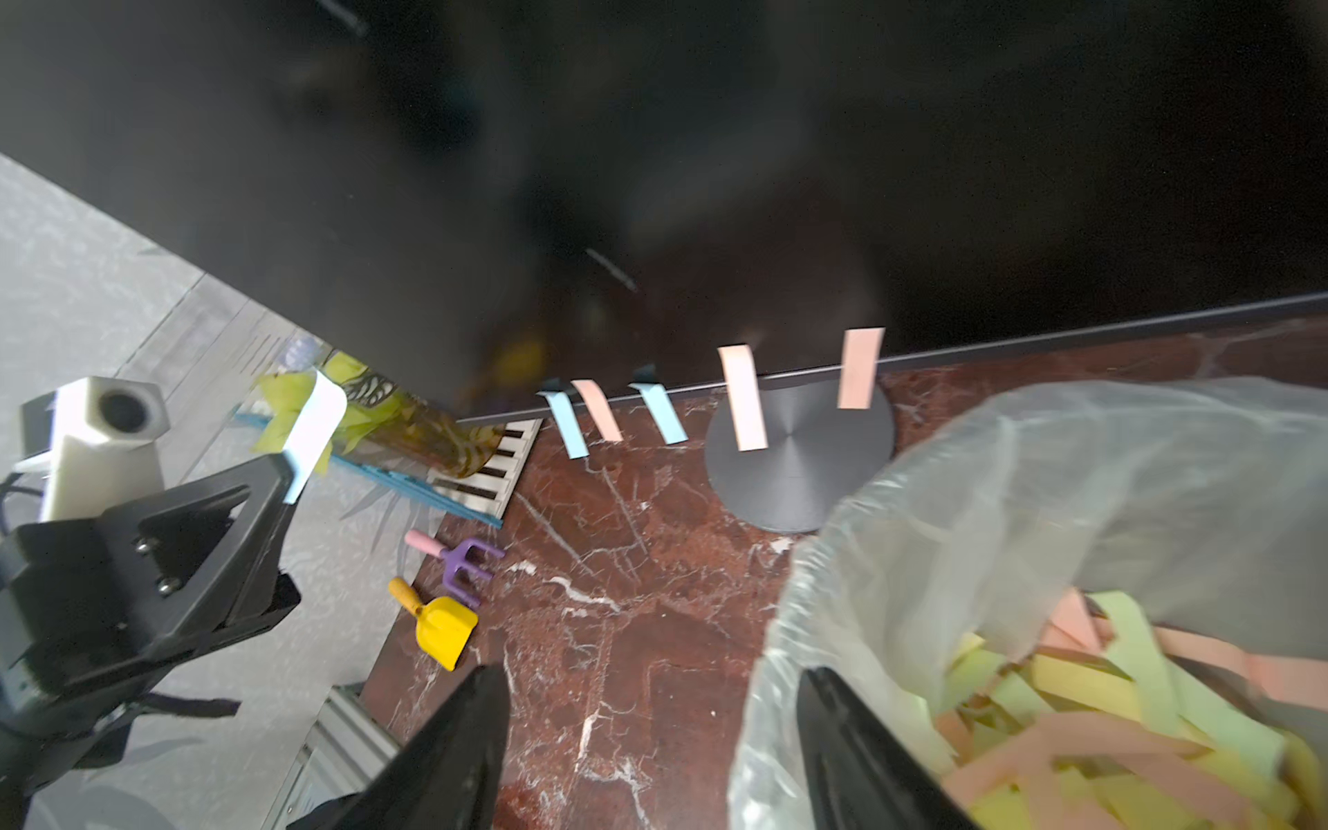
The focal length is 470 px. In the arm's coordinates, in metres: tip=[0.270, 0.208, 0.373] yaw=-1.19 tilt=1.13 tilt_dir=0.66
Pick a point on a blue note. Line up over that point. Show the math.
Blue note: at (652, 390)
Where the gripper would land: (790, 715)
Error right in the picture ≈ -0.099 m
Error up in the picture ≈ 0.219 m
Picture right, in the arm's axes = (cos(yaw), sin(yaw)) = (cos(-1.19), sin(-1.19)) = (0.372, -0.928)
Picture up, in the arm's axes = (-sin(yaw), cos(yaw)) = (0.928, 0.372)
Move = error right × picture right + error up × picture up = -0.099 × (0.372, -0.928) + 0.219 × (0.928, 0.372) = (0.166, 0.173) m
Goal = tip + move = (0.270, 0.208) + (0.166, 0.173) = (0.436, 0.381) m
Distance to move = √(0.166² + 0.173²) = 0.240 m
Lined up before moving (within 0.02 m)? 0.240 ≥ 0.02, so no
